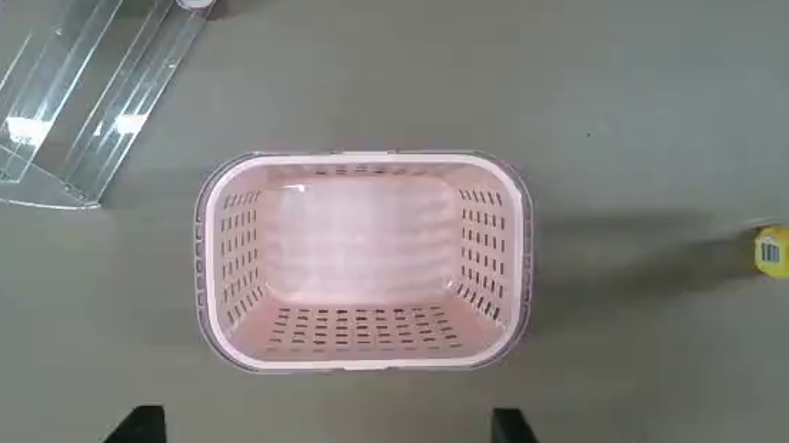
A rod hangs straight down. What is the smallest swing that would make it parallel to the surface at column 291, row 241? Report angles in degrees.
about 89°
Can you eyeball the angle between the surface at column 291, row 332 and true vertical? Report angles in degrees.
about 5°
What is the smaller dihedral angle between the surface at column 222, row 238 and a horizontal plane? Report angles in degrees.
about 84°
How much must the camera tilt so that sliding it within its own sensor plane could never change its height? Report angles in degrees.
about 8°
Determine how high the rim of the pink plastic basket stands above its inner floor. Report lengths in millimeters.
about 172mm
